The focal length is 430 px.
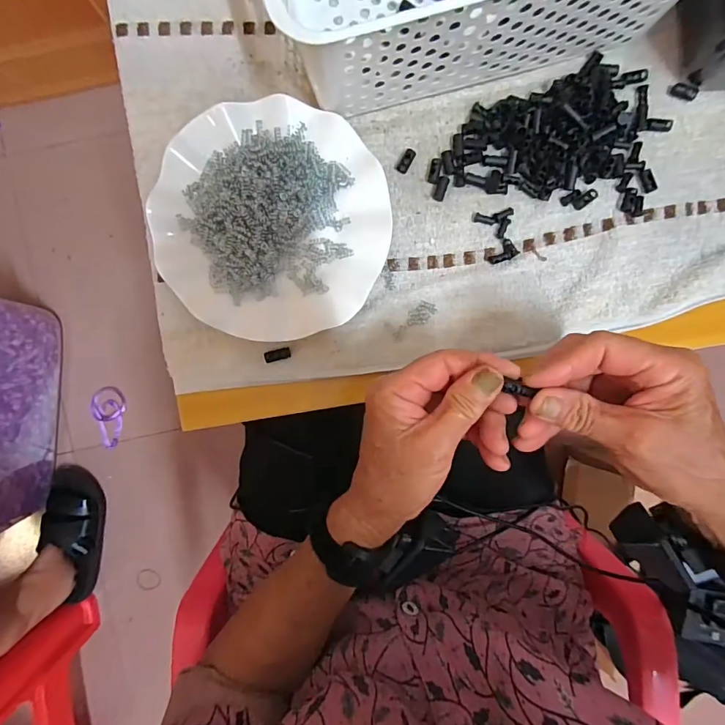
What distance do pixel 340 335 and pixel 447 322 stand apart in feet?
0.30

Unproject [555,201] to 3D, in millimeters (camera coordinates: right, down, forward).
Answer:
(160, -133, 356)

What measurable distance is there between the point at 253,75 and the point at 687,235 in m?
0.38

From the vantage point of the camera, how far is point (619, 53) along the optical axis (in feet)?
1.15

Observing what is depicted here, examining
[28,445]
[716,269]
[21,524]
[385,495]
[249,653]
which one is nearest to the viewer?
[385,495]

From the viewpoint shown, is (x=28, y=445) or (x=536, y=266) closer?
(x=536, y=266)

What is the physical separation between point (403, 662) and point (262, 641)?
0.10 metres

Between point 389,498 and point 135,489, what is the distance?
79.2 centimetres

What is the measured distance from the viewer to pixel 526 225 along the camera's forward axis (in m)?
0.36

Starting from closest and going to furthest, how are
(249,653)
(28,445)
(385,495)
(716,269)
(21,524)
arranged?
(385,495), (249,653), (716,269), (28,445), (21,524)

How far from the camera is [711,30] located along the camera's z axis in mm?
339

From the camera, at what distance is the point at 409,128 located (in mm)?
355

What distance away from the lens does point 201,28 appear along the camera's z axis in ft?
1.16

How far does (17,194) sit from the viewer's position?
0.82m

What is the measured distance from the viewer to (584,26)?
0.31m

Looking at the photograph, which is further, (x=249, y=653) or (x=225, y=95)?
(x=225, y=95)

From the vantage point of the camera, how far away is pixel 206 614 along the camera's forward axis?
0.39 m

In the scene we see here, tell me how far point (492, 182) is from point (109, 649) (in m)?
1.07

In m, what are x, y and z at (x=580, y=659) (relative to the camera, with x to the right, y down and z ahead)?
(0.182, 0.247, 0.358)

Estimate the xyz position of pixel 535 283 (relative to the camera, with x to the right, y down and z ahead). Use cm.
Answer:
(14.5, -6.6, 35.8)

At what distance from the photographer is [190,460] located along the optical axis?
0.88 m

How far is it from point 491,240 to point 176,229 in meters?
0.26

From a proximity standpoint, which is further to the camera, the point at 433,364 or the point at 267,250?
the point at 267,250
